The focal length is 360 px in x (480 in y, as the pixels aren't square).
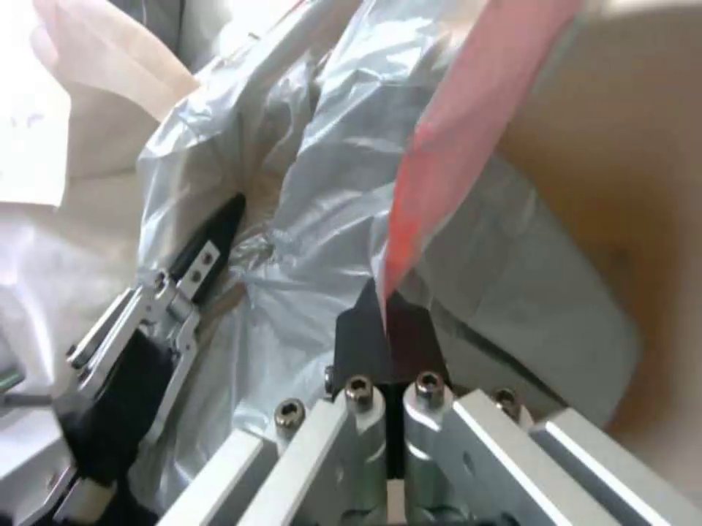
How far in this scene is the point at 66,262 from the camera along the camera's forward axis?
34.0cm

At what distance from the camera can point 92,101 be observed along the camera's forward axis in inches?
11.01

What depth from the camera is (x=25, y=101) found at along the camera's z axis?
269 mm

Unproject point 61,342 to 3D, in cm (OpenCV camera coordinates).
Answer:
(-27.5, 5.7, 33.5)

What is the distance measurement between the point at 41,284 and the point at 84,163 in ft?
0.32

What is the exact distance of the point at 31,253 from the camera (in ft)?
1.08

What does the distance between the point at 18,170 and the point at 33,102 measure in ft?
0.22

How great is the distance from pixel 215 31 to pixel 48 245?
0.36 metres

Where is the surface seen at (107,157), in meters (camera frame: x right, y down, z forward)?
(-0.225, -0.074, 0.326)

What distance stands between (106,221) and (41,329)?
9.3 cm

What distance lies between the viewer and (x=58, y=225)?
33.7 centimetres

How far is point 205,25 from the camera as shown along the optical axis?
0.57 metres

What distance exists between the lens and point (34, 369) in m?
0.33

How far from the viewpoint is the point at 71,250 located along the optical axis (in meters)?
0.34

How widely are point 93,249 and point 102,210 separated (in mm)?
31

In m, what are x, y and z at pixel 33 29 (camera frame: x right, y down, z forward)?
(-0.215, -0.119, 0.239)

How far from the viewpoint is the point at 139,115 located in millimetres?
319
